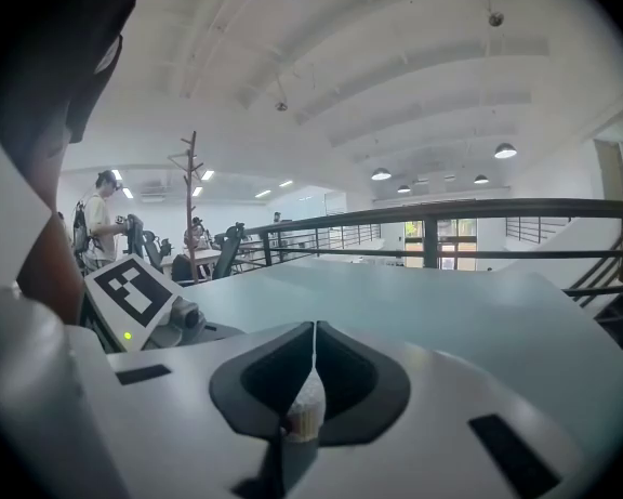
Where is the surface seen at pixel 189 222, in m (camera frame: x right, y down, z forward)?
(-0.852, -0.181, 0.990)

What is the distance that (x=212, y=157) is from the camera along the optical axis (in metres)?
3.00

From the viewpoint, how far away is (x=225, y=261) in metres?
1.58

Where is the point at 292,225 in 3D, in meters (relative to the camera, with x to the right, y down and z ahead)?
(-0.159, -0.198, 1.348)

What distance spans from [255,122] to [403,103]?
3542mm

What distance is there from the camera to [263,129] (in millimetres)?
3265

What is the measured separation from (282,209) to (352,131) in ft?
11.36

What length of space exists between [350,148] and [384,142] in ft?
3.57

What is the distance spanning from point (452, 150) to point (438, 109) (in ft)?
6.17

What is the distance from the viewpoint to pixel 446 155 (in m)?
3.97

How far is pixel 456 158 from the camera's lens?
3.86 meters

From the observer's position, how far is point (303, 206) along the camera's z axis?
19.558ft

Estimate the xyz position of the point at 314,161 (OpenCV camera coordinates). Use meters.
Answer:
(0.069, -2.687, 4.622)

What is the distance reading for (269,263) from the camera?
1.76 m

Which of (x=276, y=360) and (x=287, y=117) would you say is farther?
(x=287, y=117)

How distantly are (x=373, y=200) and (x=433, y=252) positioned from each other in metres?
6.68

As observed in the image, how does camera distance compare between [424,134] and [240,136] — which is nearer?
[240,136]

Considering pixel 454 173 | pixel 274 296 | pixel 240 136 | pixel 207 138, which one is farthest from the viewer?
pixel 454 173

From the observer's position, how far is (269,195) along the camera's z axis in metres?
5.77

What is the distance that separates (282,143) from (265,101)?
1.20m

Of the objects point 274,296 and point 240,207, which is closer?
point 274,296

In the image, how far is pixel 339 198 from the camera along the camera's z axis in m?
5.88

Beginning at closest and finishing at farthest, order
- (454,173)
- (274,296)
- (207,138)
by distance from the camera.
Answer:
(274,296)
(207,138)
(454,173)
